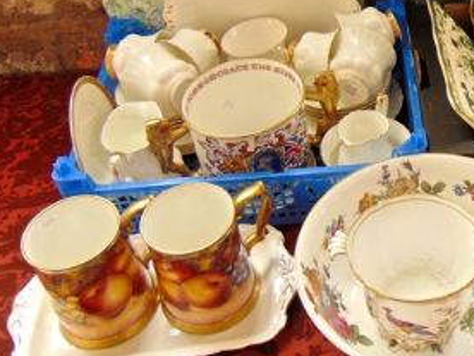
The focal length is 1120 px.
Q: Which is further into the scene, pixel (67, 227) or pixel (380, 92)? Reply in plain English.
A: Of pixel (67, 227) and pixel (380, 92), the one with the larger depth is pixel (380, 92).
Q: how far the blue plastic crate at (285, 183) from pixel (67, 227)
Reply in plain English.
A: distance from the blue plastic crate at (285, 183) to pixel (67, 227) is roughly 24 cm
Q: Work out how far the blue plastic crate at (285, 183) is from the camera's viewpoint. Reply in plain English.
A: Measured from the camera, the blue plastic crate at (285, 183) is 122 cm away.
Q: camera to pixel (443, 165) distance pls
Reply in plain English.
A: From where the picture was taken, pixel (443, 165) is about 116 cm away.
